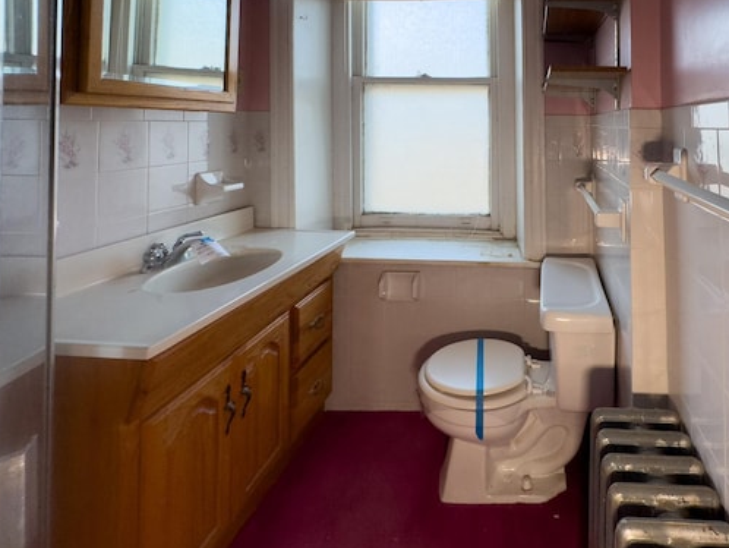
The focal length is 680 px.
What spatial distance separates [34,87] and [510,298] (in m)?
2.10

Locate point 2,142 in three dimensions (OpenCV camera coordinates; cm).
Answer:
(-56, -20, 105)

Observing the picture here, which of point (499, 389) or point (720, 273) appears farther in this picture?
point (499, 389)

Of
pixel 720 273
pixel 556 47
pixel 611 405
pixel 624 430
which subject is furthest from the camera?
pixel 556 47

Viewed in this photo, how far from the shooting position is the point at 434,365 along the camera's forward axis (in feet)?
7.35

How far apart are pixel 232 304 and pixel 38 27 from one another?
0.69 meters

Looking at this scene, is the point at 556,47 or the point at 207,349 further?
the point at 556,47

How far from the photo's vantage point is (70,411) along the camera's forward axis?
133 cm

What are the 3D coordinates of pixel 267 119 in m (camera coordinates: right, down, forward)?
(-0.41, -0.64, 2.86)

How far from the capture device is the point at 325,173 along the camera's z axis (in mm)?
3203

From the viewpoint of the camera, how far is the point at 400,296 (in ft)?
9.42

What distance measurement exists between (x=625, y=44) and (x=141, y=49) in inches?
50.3

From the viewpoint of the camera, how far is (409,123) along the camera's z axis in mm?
3254

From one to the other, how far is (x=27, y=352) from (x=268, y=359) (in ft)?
2.96

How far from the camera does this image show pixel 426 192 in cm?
328

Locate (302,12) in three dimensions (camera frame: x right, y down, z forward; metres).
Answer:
(-0.26, -1.09, 2.87)

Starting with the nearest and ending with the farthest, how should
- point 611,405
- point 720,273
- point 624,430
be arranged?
point 720,273, point 624,430, point 611,405

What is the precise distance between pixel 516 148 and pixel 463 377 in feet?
4.48

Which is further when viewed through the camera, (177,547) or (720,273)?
(177,547)

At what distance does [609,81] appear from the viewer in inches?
76.8

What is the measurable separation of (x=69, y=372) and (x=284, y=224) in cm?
161

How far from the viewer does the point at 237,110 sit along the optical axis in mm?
2853

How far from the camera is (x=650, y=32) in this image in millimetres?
1699
